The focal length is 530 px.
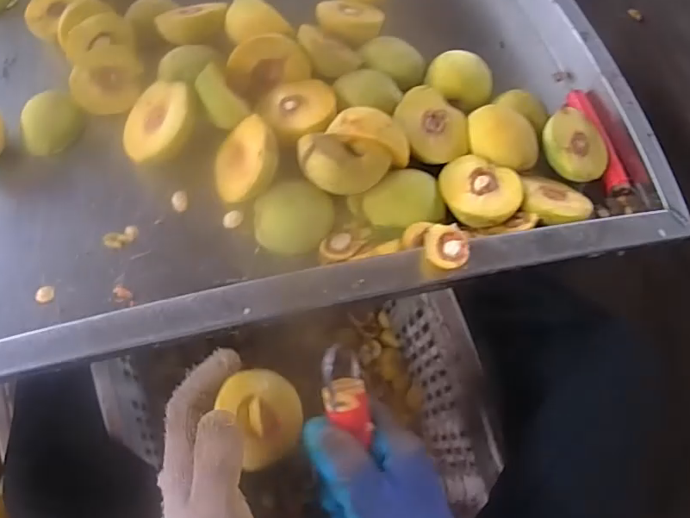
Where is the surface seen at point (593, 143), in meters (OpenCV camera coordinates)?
(0.225, -0.110, 0.432)

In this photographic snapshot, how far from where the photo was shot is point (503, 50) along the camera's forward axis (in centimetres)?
53.8

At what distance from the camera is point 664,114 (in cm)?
113.6

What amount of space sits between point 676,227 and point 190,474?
0.42m

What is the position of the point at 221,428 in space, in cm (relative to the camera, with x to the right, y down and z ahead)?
(-6.8, 9.4, 27.8)

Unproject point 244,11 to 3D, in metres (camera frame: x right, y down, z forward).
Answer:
(-0.077, -0.220, 0.423)

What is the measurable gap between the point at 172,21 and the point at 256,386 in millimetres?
332

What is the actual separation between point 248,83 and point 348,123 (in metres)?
0.10

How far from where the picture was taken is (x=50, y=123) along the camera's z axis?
402mm

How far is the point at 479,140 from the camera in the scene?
418 mm

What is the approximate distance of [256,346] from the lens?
2.413ft

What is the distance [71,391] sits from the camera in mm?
430

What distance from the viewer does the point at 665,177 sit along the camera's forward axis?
0.41 m

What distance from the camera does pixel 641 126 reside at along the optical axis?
0.43 m

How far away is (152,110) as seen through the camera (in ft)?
1.31
